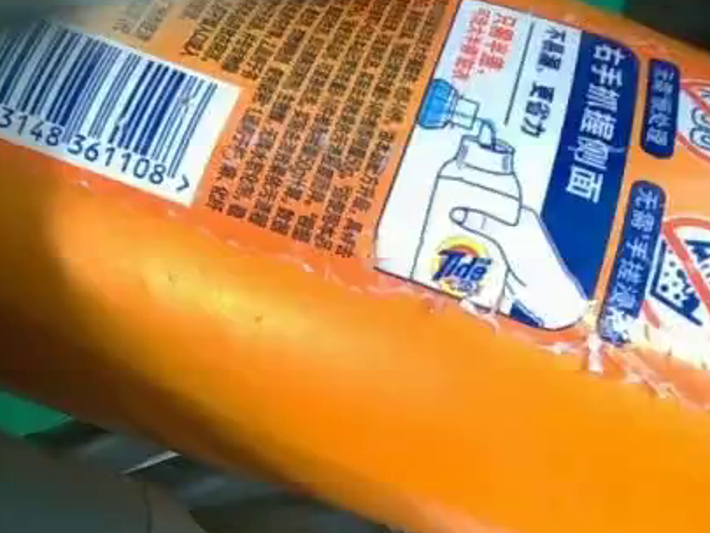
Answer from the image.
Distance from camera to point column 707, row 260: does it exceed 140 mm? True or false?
false

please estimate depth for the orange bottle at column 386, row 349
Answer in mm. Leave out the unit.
91

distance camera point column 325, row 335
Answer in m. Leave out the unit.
0.091

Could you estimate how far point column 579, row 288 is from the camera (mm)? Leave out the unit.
86

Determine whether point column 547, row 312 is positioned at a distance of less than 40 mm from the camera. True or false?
false

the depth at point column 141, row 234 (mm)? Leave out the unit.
86

